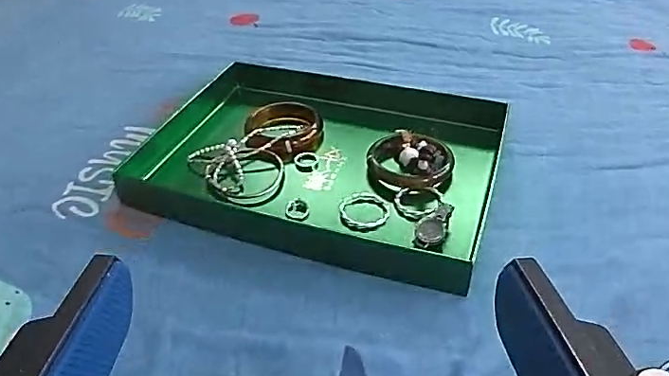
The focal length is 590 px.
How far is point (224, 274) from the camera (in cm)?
41.5
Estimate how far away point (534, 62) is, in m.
0.69
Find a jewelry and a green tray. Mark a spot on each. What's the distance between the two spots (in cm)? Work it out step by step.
Jewelry: at (360, 197), depth ≈ 47.9 cm
Green tray: at (360, 112), depth ≈ 59.3 cm
Difference in the image plane ≈ 7.0 cm
Depth difference = 59.3 - 47.9 = 11.4 cm
Straight-line distance = sqrt(difference in the image plane^2 + depth difference^2) = sqrt(7.0^2 + 11.4^2) = 13.4 cm
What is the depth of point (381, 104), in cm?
59.0
